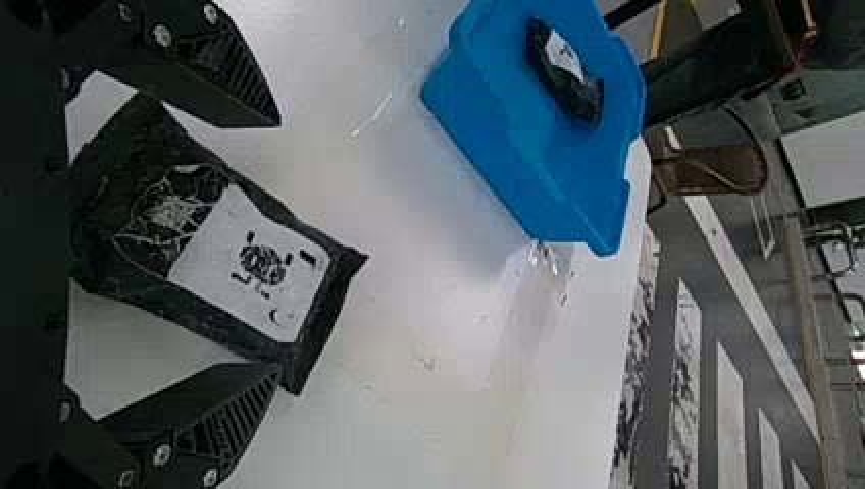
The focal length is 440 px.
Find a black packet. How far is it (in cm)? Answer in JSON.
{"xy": [192, 249], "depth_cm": 20.2}
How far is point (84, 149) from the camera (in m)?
0.18
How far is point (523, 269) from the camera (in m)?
0.42
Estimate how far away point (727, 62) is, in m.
1.27
